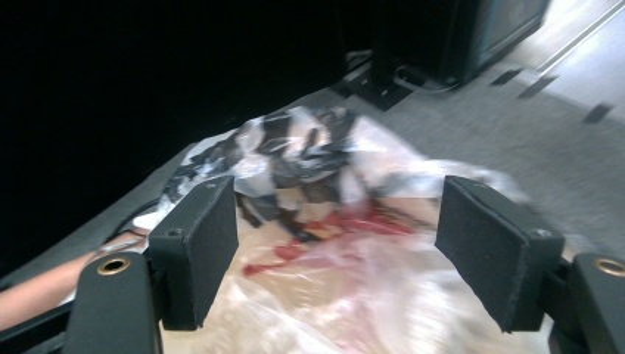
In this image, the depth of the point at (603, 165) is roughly 116.7 cm.
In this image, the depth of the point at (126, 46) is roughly 102.2 cm.
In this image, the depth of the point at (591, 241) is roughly 101.6 cm.
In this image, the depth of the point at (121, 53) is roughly 102.7 cm.
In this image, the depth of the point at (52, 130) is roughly 102.3 cm.
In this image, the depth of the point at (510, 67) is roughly 158.1 cm.
